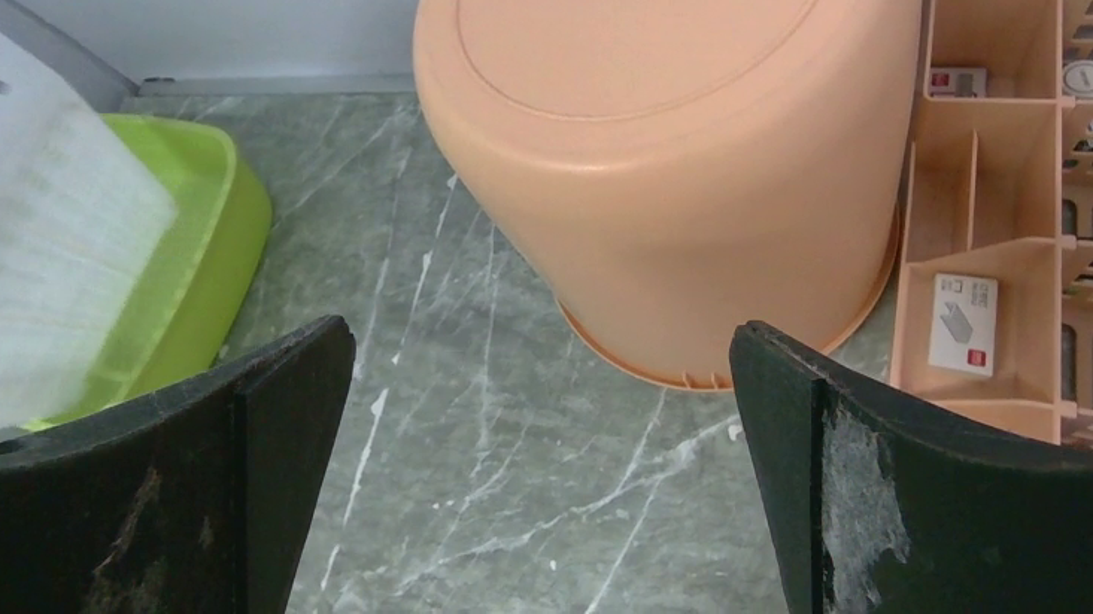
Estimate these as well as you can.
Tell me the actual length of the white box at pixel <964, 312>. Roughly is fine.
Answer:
52 millimetres.
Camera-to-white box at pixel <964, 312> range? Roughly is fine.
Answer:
348 millimetres.
